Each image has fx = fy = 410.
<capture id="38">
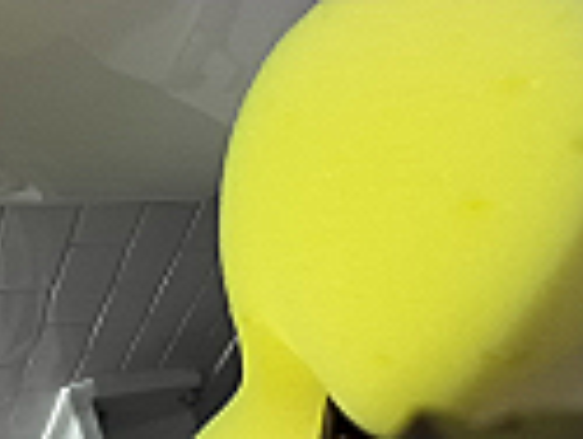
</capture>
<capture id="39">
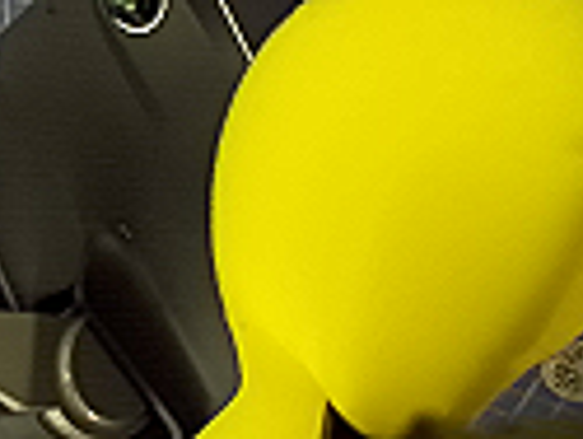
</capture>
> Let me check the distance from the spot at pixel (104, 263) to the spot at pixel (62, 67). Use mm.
170 millimeters.
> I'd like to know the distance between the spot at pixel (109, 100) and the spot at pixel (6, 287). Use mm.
292 millimeters.
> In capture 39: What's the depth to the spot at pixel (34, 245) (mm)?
433 millimeters.
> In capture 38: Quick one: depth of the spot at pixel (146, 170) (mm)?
334 millimeters.
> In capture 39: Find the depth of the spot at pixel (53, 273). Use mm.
436 millimeters.
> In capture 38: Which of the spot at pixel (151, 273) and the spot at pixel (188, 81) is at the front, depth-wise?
The spot at pixel (188, 81).
